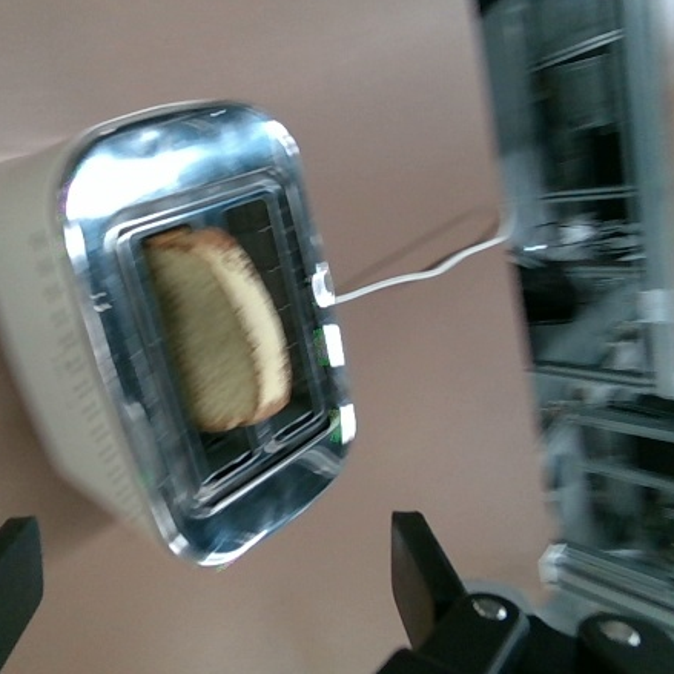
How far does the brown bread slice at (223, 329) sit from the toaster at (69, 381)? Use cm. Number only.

9.9

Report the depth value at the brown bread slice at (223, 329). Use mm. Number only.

293

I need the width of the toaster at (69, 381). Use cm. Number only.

23.0

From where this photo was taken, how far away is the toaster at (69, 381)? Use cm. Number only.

32.8

